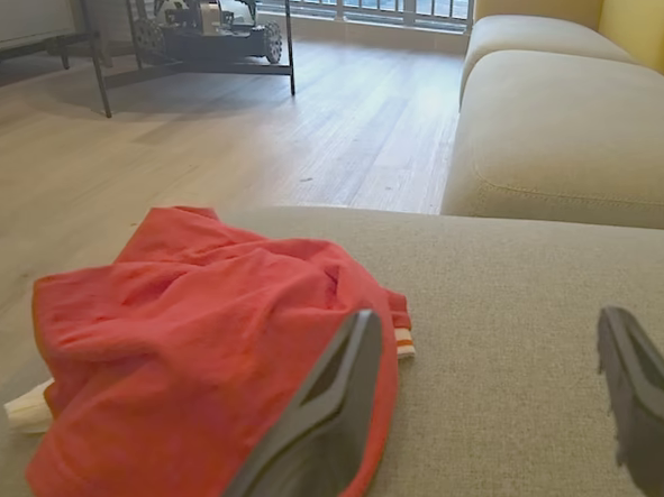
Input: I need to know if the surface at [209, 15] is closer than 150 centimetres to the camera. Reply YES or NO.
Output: NO
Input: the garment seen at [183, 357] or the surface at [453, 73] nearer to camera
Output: garment seen at [183, 357]
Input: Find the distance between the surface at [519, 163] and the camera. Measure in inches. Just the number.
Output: 27.3
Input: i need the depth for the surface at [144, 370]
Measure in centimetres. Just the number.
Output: 23.1
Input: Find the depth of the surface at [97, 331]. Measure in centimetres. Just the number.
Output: 26.2
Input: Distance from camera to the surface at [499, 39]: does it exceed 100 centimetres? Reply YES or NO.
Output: YES
